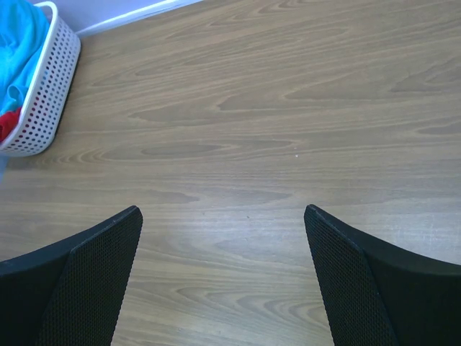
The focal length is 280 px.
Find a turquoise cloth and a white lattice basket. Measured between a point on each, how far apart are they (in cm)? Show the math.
Turquoise cloth: at (24, 25), depth ~ 55.6 cm
White lattice basket: at (32, 135), depth ~ 55.1 cm
Gap across the image ~ 21.9 cm
Depth gap = 55.6 - 55.1 = 0.5 cm
Total distance = sqrt(gap across the image**2 + depth gap**2) = sqrt(21.9**2 + 0.5**2) = 21.9 cm
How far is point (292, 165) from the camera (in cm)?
37.3
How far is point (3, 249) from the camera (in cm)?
56.8
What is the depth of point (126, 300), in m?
0.42
